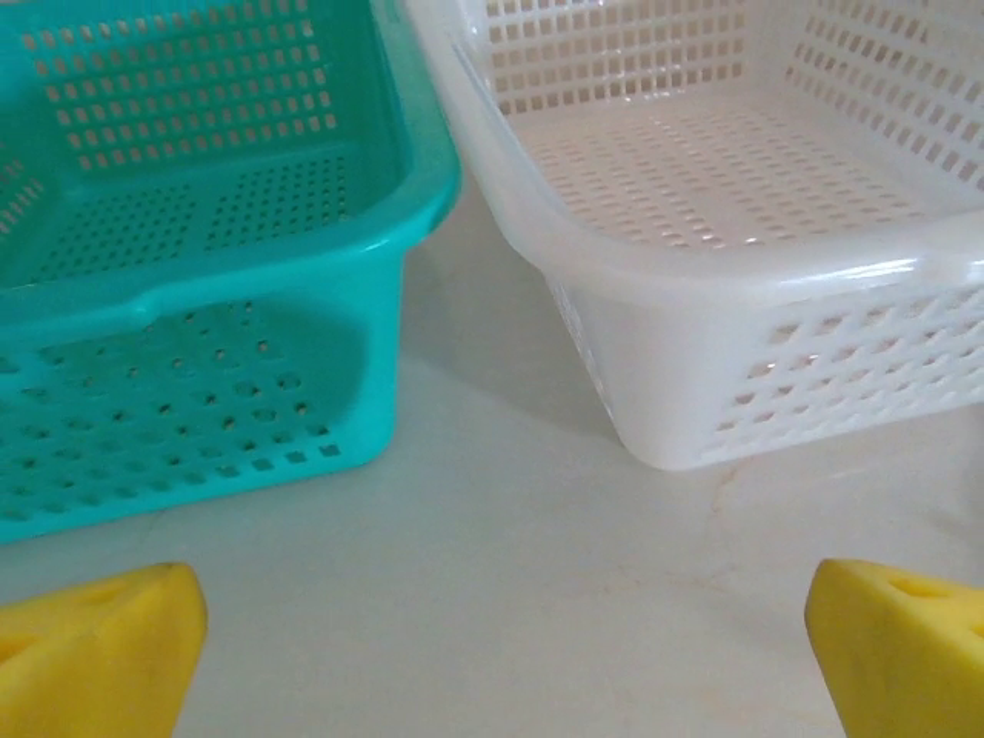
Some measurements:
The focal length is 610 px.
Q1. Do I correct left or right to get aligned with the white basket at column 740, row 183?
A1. To line up with the white basket at column 740, row 183, the gripper must shift right.

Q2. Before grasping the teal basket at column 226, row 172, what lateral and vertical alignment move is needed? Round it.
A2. Getting the TCP in line with the teal basket at column 226, row 172 takes 18 cm left and 2 cm up.

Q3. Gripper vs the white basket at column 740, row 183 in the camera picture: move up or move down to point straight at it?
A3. In the camera picture, the vertical way to aim at the white basket at column 740, row 183 is up.

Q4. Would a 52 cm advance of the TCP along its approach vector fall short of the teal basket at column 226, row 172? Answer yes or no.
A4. No

